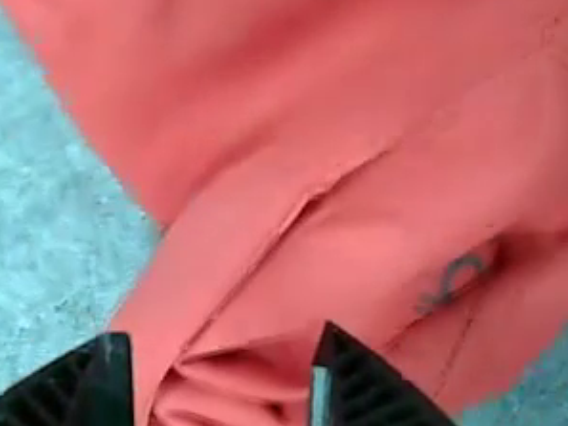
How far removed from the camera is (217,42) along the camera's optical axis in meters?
0.178

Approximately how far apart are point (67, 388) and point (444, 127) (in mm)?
99

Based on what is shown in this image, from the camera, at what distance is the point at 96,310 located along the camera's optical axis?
0.704 ft

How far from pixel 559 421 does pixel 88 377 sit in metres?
0.162

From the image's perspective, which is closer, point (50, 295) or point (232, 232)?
point (232, 232)

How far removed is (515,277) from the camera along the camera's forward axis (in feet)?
0.645

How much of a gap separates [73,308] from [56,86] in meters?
0.058

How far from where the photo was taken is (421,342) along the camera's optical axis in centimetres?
19.6

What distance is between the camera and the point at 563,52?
0.198 m

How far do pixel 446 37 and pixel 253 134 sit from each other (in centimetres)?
4.5

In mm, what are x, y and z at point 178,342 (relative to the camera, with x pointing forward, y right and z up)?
(178, -22, -27)

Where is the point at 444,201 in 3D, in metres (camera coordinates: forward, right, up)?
(0.182, 0.032, 0.002)

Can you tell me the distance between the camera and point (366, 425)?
108 millimetres

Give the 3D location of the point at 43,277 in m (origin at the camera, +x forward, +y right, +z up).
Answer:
(0.210, -0.059, -0.016)

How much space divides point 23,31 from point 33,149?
0.028 m

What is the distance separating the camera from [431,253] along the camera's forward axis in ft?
0.598

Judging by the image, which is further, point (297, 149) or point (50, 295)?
point (50, 295)

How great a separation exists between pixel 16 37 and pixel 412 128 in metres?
0.087

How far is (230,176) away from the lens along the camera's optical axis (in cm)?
17.8

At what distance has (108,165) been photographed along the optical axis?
19.9 cm
